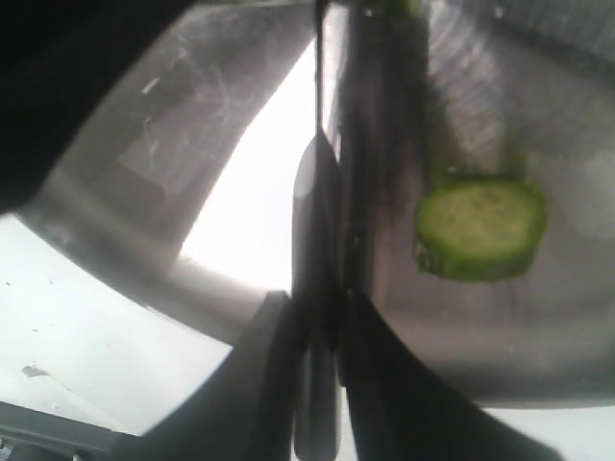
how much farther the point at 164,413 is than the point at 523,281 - 141 millimetres
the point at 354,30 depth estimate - 103 millimetres
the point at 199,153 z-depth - 139 millimetres
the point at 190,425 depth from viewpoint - 68 millimetres
